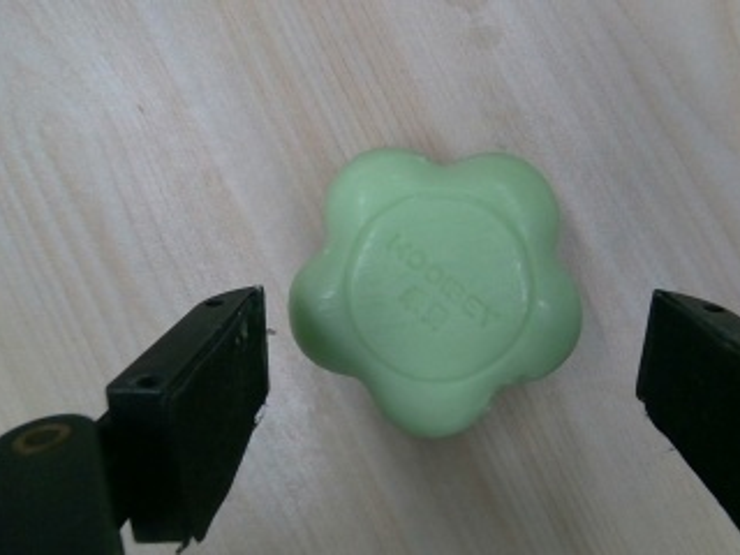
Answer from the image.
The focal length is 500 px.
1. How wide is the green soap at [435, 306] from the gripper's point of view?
6.1 centimeters
